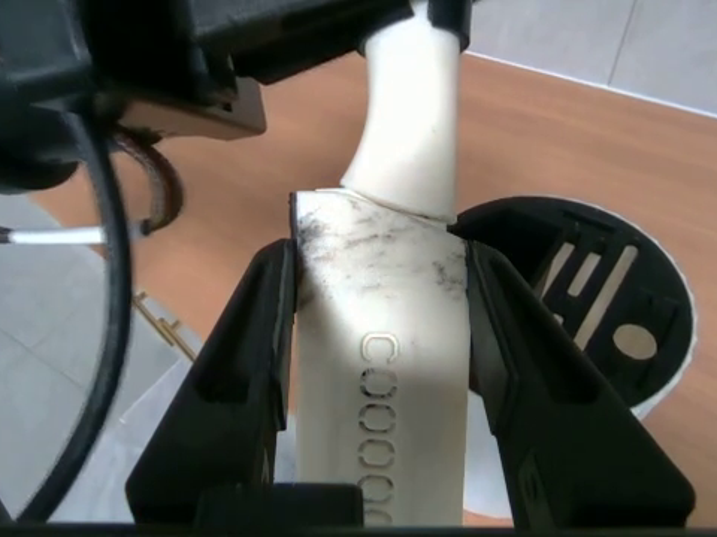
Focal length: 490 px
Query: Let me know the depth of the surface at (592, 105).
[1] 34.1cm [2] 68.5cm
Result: 2
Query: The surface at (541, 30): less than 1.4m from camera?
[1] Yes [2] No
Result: 1
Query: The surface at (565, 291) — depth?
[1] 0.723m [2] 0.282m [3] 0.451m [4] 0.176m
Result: 2
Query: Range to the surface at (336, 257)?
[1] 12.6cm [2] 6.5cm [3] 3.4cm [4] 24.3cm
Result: 1
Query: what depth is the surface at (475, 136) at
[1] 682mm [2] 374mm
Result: 1
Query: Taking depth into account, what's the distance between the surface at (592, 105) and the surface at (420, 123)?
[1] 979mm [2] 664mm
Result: 2
